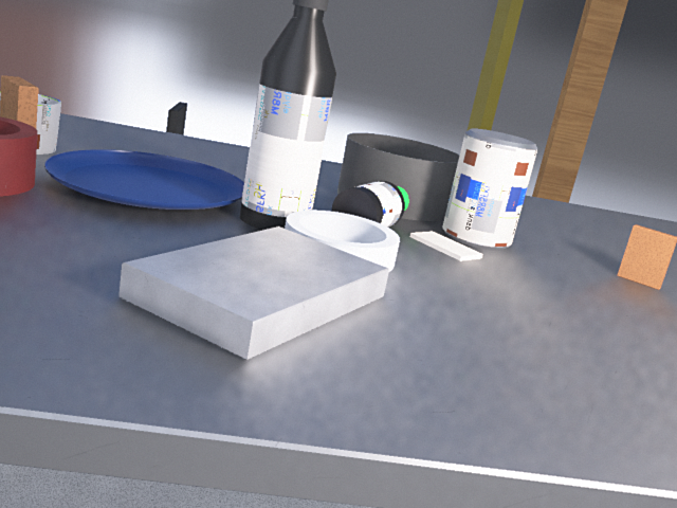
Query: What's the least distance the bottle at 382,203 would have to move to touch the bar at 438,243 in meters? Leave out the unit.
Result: 0.018
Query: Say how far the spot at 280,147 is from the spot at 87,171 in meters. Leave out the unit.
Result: 0.213
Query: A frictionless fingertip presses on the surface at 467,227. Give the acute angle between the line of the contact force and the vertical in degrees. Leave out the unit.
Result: 90
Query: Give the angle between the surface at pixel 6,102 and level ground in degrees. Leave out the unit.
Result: 90
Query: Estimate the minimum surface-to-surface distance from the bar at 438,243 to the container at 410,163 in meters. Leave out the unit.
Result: 0.051
